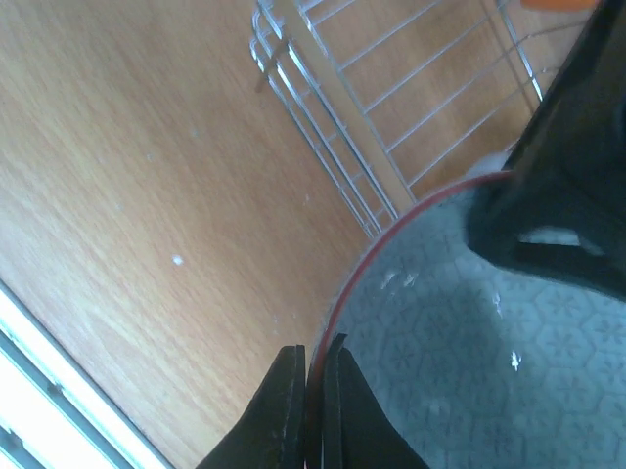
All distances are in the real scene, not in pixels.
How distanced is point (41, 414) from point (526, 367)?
0.237 meters

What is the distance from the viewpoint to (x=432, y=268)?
0.454 ft

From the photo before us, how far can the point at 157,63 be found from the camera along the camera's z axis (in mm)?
220

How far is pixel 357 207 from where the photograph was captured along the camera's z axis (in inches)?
10.83

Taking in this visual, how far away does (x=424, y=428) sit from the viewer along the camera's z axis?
13.9 centimetres

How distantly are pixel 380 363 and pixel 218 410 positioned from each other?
144mm

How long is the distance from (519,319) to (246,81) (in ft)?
0.654

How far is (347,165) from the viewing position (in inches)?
10.67

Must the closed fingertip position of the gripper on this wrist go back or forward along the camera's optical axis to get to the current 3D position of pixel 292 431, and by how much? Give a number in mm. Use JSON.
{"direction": "back", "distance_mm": 34}

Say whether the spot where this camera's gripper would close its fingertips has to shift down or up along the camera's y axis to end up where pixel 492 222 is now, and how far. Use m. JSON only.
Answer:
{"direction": "up", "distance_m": 0.037}

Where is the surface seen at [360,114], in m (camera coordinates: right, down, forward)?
(0.036, -0.083, 0.274)

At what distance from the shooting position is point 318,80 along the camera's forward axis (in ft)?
0.852

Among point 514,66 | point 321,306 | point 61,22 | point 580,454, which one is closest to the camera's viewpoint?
point 580,454

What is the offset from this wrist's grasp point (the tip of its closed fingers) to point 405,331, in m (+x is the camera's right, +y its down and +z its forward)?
(0.036, 0.004, 0.051)

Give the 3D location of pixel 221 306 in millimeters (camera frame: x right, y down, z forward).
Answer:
(-55, 46, 239)

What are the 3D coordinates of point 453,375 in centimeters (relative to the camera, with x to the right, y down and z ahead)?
(5.5, 5.5, 14.7)

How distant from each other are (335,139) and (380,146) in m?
0.036

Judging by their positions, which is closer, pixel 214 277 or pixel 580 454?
pixel 580 454

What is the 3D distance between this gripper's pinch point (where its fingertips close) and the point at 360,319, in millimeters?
45

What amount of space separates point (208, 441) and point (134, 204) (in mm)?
153

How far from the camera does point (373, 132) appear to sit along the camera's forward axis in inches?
10.96

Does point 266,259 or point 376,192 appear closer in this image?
point 266,259

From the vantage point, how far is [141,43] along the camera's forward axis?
0.216 meters

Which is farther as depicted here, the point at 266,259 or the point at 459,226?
the point at 266,259

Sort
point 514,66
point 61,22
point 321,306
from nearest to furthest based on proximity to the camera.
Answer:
point 61,22 < point 321,306 < point 514,66

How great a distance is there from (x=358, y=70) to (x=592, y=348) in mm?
218

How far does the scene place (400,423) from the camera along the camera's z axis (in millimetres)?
138
